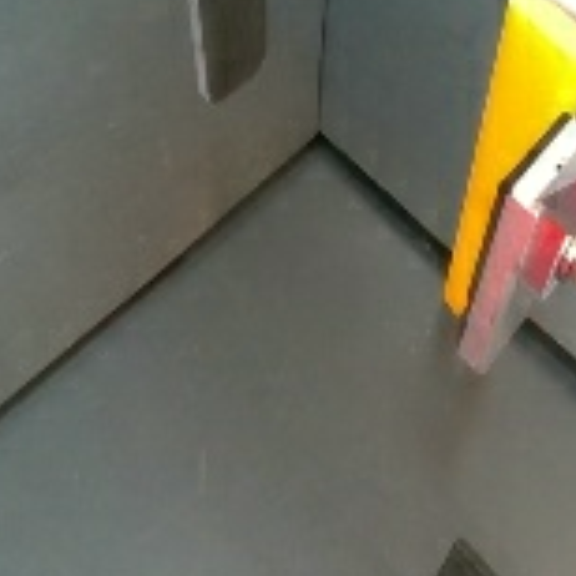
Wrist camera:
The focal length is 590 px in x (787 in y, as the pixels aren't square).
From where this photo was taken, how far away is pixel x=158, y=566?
281 mm
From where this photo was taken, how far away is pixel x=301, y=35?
402 mm
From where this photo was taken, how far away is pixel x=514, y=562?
276 mm
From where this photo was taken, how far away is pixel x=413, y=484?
297 mm
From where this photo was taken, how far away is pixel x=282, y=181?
401 mm
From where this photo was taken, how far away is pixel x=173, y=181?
359 mm
